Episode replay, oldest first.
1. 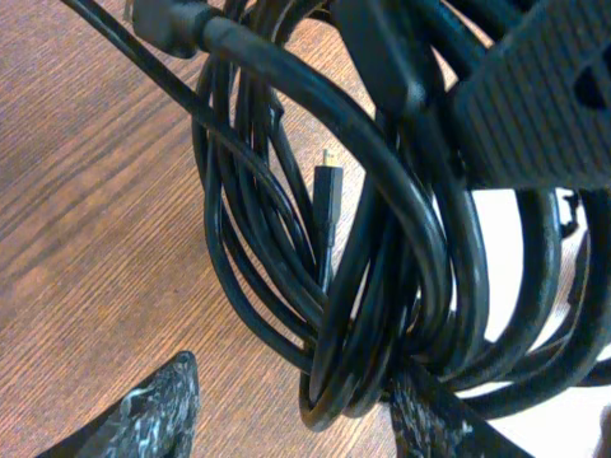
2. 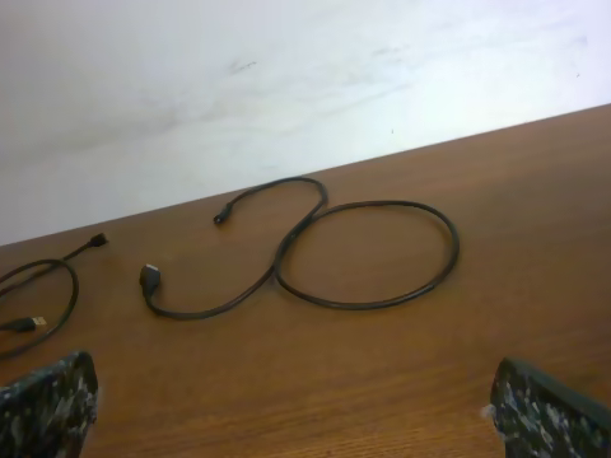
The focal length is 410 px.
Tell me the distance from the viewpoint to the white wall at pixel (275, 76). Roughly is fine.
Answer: Close to 553 millimetres.
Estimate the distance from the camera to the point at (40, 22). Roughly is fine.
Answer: Around 508 millimetres.
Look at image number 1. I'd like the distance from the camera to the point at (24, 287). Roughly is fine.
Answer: The point at (24, 287) sits about 187 millimetres away.
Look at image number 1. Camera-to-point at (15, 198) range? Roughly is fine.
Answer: 194 millimetres from the camera.
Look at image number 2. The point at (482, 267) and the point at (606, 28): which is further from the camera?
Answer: The farther one is the point at (606, 28).
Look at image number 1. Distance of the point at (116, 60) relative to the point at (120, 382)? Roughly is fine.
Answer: Estimated: 167 millimetres.
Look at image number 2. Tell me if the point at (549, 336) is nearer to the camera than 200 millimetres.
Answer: Nope
